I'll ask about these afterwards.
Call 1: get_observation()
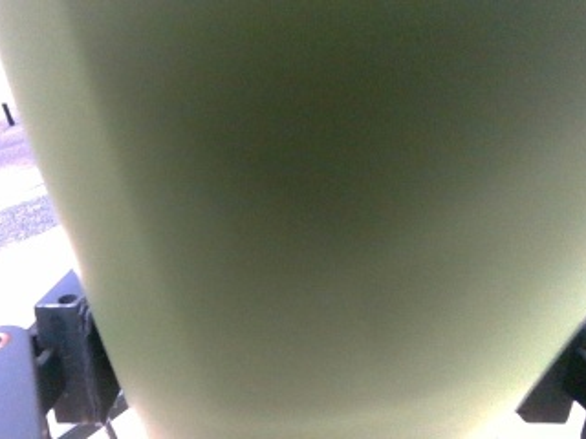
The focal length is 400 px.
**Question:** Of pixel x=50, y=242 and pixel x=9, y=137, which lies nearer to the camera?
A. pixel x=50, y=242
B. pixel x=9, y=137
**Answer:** A. pixel x=50, y=242

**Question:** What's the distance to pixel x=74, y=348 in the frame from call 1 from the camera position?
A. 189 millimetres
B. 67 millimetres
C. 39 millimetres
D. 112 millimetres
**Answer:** B. 67 millimetres

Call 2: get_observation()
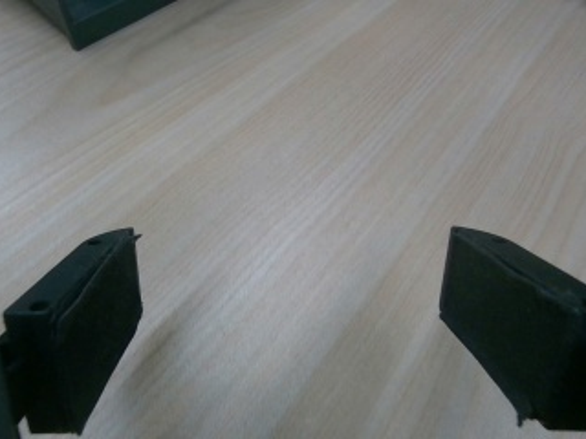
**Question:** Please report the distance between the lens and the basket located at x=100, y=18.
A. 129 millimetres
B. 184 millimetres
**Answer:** B. 184 millimetres

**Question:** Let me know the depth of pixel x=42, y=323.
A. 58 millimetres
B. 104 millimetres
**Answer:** A. 58 millimetres

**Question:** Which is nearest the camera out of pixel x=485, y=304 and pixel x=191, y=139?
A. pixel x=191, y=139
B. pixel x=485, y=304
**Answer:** B. pixel x=485, y=304

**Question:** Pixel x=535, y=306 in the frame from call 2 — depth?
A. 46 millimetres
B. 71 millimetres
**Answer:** B. 71 millimetres

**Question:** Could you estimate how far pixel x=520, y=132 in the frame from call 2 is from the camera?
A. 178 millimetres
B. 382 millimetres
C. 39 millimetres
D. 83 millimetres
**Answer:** A. 178 millimetres

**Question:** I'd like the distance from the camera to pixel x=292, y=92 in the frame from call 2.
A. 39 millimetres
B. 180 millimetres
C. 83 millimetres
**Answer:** B. 180 millimetres

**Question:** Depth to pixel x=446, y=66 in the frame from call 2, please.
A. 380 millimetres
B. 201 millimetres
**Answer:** B. 201 millimetres

